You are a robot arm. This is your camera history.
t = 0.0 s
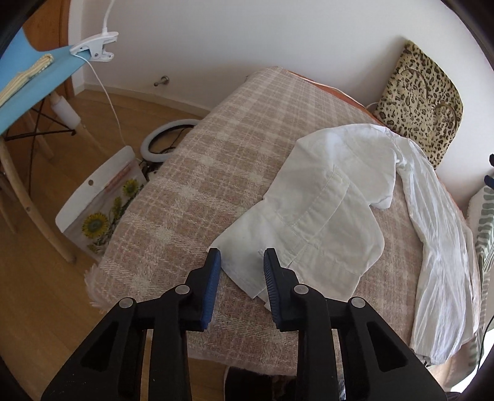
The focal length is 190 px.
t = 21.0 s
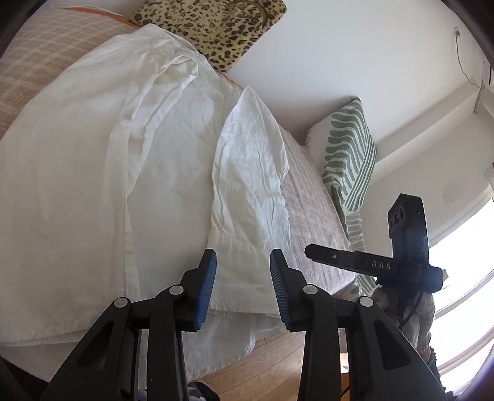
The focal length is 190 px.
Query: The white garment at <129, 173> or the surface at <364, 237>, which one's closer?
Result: the white garment at <129, 173>
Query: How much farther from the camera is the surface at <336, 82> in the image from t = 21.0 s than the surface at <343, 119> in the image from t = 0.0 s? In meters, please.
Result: 0.344 m
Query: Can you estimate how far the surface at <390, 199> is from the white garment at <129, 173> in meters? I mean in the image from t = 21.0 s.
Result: 1.627 m
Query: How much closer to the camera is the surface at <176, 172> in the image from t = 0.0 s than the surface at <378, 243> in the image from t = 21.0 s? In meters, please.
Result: 0.989 m
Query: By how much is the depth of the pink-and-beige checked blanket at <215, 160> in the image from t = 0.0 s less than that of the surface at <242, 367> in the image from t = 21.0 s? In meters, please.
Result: 0.314 m
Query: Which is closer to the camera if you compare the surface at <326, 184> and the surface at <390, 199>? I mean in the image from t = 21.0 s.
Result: the surface at <326, 184>
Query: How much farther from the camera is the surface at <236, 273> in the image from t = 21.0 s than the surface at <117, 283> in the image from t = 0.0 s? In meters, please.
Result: 0.049 m
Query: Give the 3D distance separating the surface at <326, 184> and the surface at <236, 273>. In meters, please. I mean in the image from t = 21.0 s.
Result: 0.711 m
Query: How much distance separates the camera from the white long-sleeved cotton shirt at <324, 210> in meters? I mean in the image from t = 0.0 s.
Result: 0.141 m
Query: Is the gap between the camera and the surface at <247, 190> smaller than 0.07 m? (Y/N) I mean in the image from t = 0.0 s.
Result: N
